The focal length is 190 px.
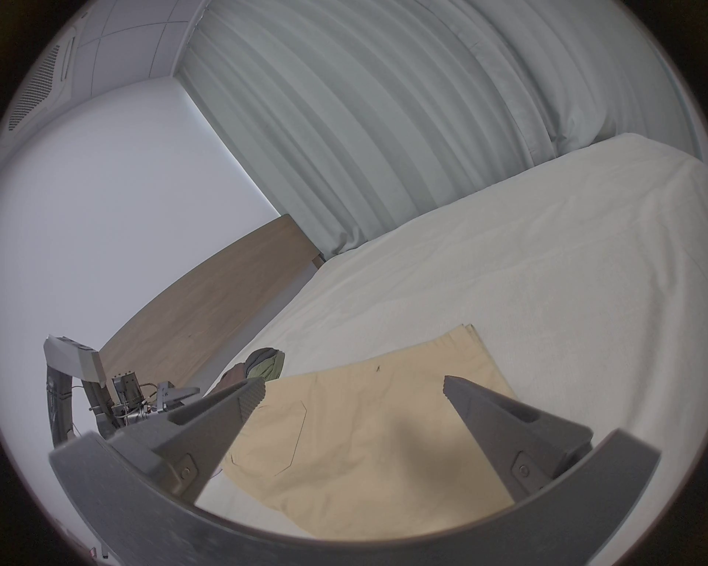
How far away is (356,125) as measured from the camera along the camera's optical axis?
78.9 centimetres

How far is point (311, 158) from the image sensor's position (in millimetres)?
970

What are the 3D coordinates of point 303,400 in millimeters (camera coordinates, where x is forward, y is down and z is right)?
(276, 187, -81)

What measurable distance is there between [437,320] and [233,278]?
1.04 metres

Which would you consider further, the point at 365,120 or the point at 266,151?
the point at 266,151

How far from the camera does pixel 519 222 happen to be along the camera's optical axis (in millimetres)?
341

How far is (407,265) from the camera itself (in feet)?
1.76

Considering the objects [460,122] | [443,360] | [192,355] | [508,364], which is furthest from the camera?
[192,355]

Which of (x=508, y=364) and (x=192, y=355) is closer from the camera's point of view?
(x=508, y=364)

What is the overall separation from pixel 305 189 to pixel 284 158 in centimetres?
24.7

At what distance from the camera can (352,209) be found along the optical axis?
1.10 meters

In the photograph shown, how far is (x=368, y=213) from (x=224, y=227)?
905 mm

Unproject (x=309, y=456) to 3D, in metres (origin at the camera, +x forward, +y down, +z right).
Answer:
(0.186, 0.214, -0.055)

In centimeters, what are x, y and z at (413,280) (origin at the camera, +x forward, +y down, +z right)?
(44.2, -0.8, 14.3)

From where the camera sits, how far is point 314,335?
51.8 cm

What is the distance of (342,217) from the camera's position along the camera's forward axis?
1.18m

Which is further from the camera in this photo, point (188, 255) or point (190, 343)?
point (188, 255)

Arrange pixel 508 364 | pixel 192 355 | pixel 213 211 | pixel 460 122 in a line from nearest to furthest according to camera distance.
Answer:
pixel 508 364 < pixel 460 122 < pixel 192 355 < pixel 213 211

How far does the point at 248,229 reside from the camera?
1.15m

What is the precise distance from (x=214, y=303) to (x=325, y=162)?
3.192ft

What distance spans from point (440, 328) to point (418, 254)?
1.054 ft

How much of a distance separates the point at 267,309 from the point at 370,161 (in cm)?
98.1

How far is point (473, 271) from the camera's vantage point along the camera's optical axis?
32.5 centimetres
